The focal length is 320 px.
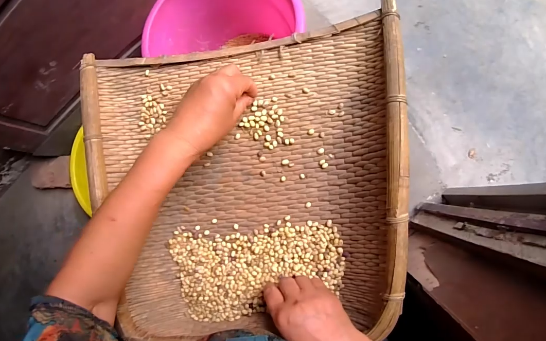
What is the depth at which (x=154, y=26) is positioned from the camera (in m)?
0.623

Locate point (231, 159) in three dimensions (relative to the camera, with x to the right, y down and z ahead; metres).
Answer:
(-0.055, -0.015, 0.425)

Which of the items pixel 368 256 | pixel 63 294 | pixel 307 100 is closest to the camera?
pixel 63 294

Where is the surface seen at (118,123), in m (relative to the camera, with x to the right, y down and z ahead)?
(-0.216, -0.063, 0.404)

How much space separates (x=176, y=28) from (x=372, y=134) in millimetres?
558

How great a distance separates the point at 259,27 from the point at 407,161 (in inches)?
26.22

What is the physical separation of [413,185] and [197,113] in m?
0.683

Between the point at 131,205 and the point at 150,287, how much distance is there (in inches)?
6.73

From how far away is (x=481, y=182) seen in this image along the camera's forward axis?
84.2 centimetres

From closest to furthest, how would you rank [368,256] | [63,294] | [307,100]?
1. [63,294]
2. [368,256]
3. [307,100]

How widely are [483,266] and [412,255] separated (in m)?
0.243

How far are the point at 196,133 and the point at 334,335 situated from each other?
0.847 ft

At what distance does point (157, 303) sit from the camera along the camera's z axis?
1.313 ft

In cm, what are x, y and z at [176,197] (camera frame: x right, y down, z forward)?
(-13.4, 4.0, 43.0)

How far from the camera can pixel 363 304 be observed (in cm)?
36.0

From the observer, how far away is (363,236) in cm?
37.0

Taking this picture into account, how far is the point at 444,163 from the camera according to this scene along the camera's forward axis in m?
0.819

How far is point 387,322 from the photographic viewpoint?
300 millimetres

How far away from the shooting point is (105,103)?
0.400 meters

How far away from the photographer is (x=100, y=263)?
0.271 m

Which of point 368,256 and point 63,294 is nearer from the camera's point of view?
point 63,294
